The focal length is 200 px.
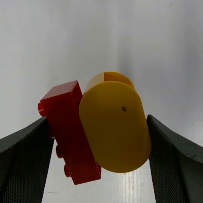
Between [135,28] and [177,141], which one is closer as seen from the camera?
[177,141]

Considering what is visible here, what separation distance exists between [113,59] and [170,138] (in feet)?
0.728

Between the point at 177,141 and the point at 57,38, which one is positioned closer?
the point at 177,141

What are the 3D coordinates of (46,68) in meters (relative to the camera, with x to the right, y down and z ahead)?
(-0.091, -0.056, 0.333)

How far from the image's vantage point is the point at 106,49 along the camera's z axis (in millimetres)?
306

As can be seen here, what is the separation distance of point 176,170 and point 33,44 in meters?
0.322

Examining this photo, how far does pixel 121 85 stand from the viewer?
113mm

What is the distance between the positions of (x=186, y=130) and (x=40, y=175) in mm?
218

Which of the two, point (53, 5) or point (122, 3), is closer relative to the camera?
point (122, 3)

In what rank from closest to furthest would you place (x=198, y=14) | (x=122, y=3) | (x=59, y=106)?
1. (x=59, y=106)
2. (x=198, y=14)
3. (x=122, y=3)

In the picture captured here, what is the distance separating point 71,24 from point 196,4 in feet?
0.626

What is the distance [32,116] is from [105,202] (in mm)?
180

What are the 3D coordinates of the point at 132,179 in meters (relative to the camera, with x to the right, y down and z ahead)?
(0.046, 0.113, 0.294)

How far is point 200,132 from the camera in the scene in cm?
27.0

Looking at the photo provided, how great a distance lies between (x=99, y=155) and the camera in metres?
0.121

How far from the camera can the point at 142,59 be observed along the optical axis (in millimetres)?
291

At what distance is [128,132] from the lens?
0.381 ft

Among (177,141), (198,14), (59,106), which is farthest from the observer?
(198,14)

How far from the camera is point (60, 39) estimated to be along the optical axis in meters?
0.327

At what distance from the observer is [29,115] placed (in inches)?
13.38

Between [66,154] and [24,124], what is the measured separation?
240 mm

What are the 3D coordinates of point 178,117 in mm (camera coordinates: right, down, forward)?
(108, 22, 278)

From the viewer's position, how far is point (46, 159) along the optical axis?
0.131 meters
